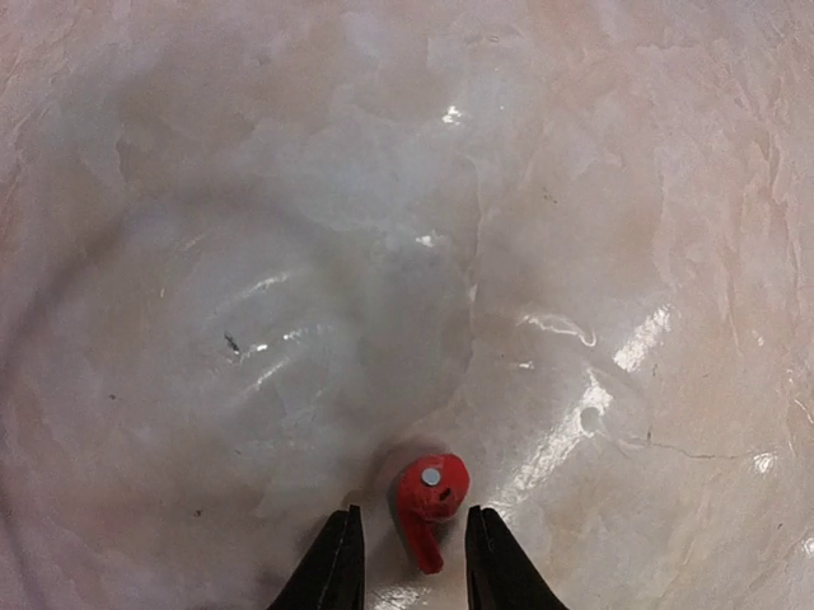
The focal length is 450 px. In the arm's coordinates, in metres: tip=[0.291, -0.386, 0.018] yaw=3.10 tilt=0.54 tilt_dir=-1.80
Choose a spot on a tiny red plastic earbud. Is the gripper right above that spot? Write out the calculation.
Tiny red plastic earbud: pixel (434, 486)
Going straight down, the gripper lands at: (411, 518)
Error right in the image ~ 0.006 m
Error up in the image ~ 0.008 m
Image right, in the arm's axes = (cos(yaw), sin(yaw)) = (cos(3.10), sin(3.10)) = (-0.999, 0.042)
Image up, in the arm's axes = (-sin(yaw), cos(yaw)) = (-0.042, -0.999)
Move = error right * image right + error up * image up = 0.006 * (-0.999, 0.042) + 0.008 * (-0.042, -0.999) = (-0.006, -0.008) m
Goal = tip + move = (0.291, -0.386) + (-0.006, -0.008) = (0.285, -0.394) m
Distance to move = sqrt((-0.006)**2 + (-0.008)**2) = 0.010 m
Lined up (within 0.02 m)? 0.010 < 0.02, so yes
